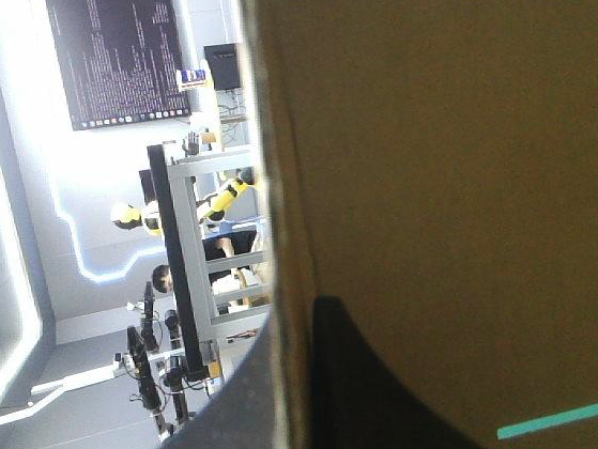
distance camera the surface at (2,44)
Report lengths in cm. Around 370.2 cm.
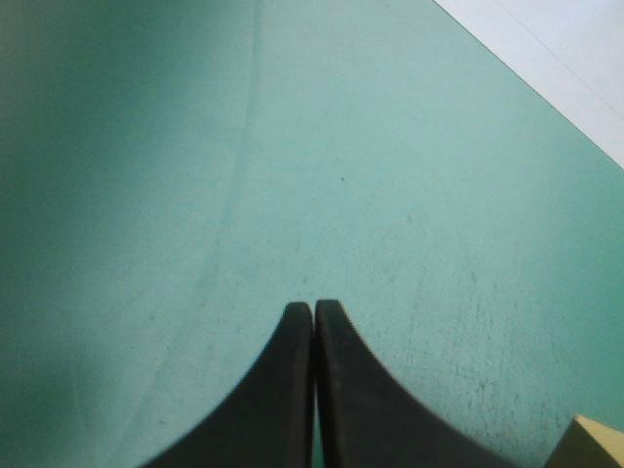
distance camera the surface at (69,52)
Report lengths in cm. Around 27.4 cm.
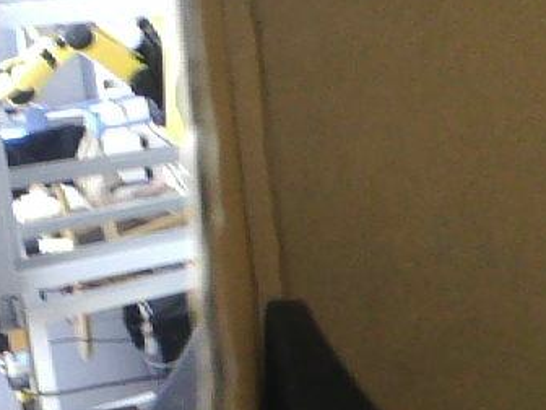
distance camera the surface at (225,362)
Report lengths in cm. Around 9.7 cm.
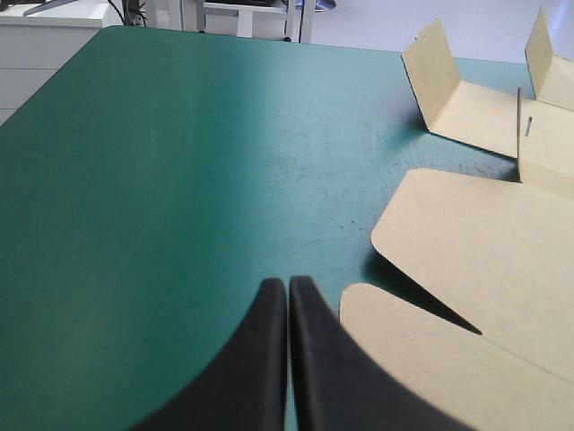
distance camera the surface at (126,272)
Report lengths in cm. Around 34.7 cm.
